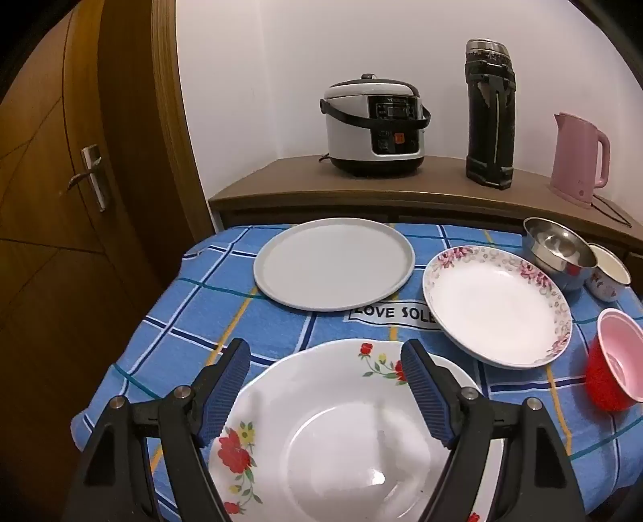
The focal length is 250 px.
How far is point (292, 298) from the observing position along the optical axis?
261mm

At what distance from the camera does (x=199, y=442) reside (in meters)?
0.055

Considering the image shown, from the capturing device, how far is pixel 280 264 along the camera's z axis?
317 mm

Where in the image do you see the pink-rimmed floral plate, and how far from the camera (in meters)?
(494,305), 0.216 meters

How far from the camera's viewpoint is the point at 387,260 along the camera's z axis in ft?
0.987

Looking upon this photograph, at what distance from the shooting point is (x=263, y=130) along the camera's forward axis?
640 millimetres

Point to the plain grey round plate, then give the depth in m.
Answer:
[334, 263], 0.308 m

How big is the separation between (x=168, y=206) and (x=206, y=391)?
459mm

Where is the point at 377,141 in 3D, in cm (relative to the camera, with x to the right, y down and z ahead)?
(9.9, -24.8, 39.9)

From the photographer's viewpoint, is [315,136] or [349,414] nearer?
[349,414]

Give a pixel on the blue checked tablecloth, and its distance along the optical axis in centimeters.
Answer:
[192, 321], 24.5 centimeters

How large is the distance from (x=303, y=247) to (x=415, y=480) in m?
0.304

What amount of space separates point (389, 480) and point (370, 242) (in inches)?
11.43

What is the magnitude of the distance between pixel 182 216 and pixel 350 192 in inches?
12.46

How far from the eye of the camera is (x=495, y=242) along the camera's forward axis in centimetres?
31.2

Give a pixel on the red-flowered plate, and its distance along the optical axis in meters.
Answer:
[322,433], 0.143 meters

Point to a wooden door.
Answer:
(60, 201)

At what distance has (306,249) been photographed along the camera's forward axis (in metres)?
0.342

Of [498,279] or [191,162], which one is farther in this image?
[191,162]

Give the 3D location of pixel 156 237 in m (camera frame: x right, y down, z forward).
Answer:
(-0.380, -0.089, 0.461)

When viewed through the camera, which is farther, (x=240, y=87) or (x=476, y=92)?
(x=240, y=87)

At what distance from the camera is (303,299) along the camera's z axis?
258 mm
